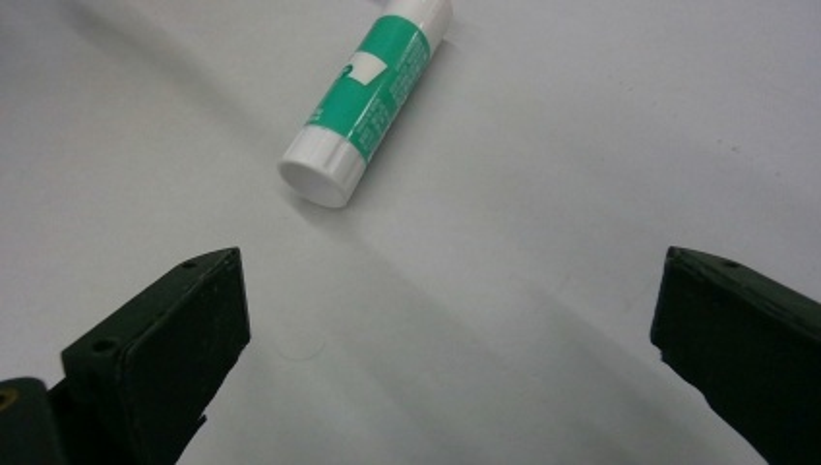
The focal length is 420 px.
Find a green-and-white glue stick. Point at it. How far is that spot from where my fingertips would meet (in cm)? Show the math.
Where the fingertips would meet: pixel (443, 256), depth ≈ 11.2 cm
Green-and-white glue stick: pixel (374, 95), depth ≈ 14.1 cm
Ahead = object depth - fingertip depth = 14.1 - 11.2 = 2.9 cm
Right of the fingertips ≈ -2.1 cm
Down from the fingertips ≈ -5.2 cm
Straight-line distance = √(ahead² + right² + down²) = √(2.9² + (-2.1)² + (-5.2)²) = 6.3 cm
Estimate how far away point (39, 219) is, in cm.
15.3
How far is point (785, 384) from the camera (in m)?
0.062
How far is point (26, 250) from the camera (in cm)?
14.7
